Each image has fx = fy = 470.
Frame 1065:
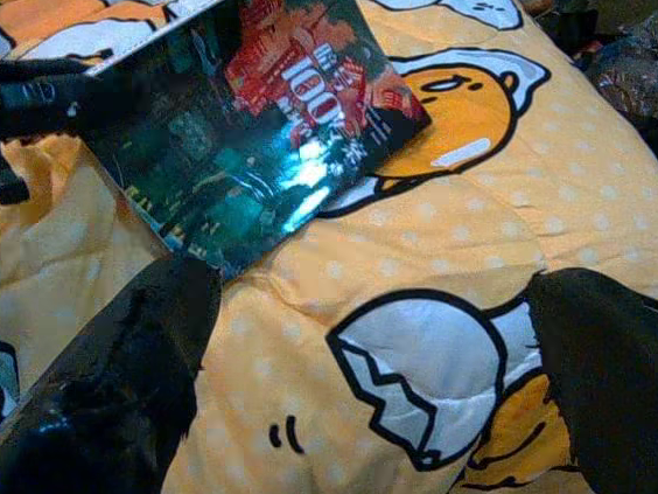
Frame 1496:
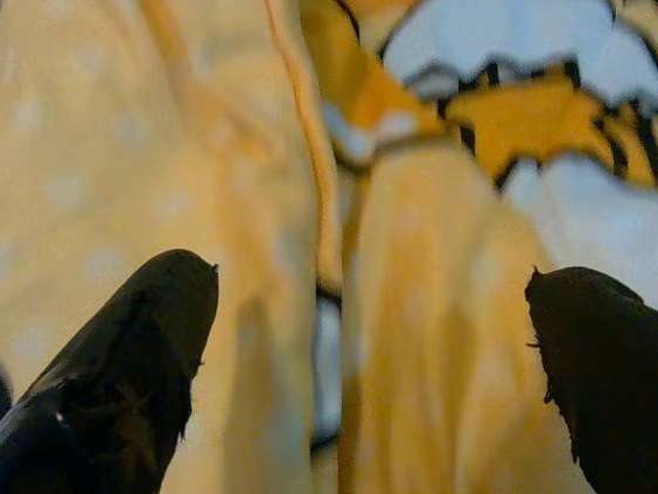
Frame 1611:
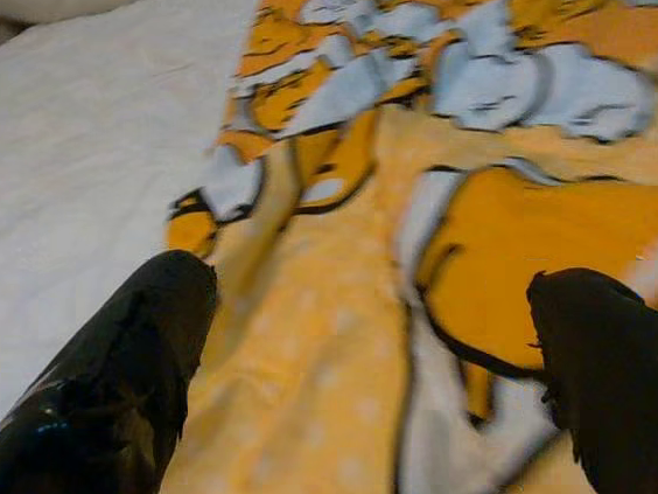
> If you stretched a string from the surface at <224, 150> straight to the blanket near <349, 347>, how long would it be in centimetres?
21.3 cm
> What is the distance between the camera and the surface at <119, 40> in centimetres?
85.6 cm
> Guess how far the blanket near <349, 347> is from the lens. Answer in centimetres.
24.2 cm
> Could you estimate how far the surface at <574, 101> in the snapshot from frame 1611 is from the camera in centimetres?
35.5 cm
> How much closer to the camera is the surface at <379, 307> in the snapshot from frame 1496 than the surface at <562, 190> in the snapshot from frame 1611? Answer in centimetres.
6.7 cm
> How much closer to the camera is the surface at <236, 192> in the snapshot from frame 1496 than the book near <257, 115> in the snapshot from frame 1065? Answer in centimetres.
14.8 cm
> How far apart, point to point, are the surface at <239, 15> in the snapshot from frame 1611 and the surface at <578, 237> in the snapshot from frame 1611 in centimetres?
72.8 cm
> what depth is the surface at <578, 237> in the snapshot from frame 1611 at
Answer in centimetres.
20.8 cm
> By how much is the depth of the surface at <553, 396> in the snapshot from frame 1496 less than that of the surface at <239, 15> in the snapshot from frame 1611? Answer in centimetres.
68.3 cm
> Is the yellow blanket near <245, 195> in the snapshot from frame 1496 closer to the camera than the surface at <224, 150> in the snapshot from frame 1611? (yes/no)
yes
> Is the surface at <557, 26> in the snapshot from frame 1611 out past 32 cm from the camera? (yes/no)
yes
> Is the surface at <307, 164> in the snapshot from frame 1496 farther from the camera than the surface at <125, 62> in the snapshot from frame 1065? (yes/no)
no
